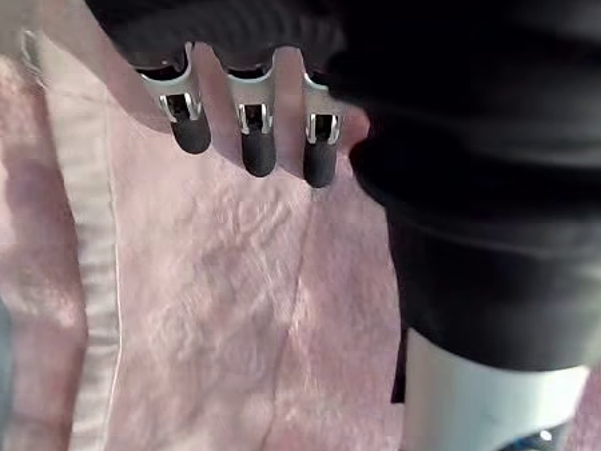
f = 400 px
I need to know: is the spot at pixel (54, 71) over 9 cm from the camera? Answer: Yes
which is nearer, the spot at pixel (8, 87) or the spot at pixel (230, 2) Answer: spot at pixel (230, 2)
quick check: the spot at pixel (469, 444) or the spot at pixel (58, 0) closer to cam? Answer: spot at pixel (469, 444)
what depth is the spot at pixel (450, 330) at
Report lengths in cm. Leave out the unit. Answer: 6.1
